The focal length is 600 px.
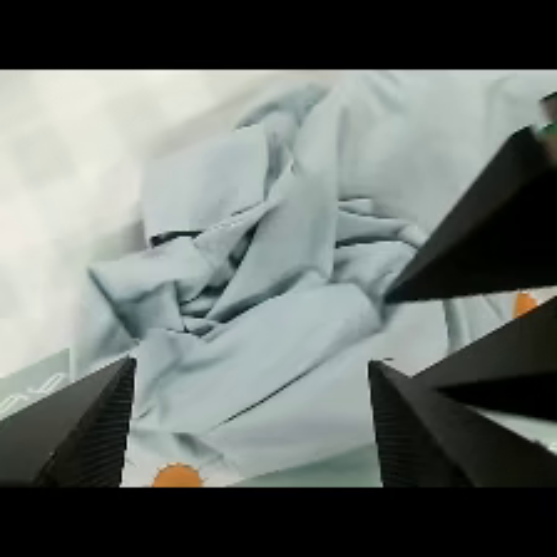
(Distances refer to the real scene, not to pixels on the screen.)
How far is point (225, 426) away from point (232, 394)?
25 millimetres

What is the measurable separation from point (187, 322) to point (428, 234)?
210mm

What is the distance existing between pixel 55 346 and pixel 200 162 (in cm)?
17.6

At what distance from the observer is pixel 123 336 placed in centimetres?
44.7

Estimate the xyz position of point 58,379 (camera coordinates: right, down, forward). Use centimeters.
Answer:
(-14.7, 6.7, 43.8)

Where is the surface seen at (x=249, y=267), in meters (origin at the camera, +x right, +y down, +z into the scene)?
(-0.007, -0.016, 0.465)

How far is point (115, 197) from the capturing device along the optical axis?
0.45 meters

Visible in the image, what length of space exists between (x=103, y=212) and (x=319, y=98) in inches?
7.64

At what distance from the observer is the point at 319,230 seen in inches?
18.77

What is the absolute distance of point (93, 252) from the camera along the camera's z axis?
1.459ft

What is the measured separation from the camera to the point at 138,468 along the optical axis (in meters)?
0.45

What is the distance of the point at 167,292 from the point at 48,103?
165 millimetres

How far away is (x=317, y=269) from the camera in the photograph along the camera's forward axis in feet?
1.56

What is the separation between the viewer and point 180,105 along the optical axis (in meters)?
0.46

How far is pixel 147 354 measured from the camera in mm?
449

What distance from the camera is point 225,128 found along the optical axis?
1.527 feet

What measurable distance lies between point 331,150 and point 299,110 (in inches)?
1.61

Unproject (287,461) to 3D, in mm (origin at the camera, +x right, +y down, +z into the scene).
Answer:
(22, 135, 467)
